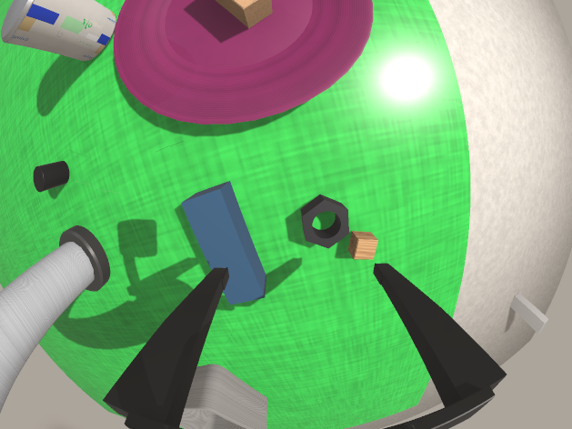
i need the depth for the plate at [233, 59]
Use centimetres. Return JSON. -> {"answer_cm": 15.4}
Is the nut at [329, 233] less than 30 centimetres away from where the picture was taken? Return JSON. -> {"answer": true}
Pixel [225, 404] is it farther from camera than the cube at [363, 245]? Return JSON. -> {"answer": true}
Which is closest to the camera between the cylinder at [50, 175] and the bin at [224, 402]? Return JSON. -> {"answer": "cylinder"}
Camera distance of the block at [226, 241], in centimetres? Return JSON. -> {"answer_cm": 17.1}
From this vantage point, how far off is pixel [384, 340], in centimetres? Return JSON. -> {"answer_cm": 26.6}
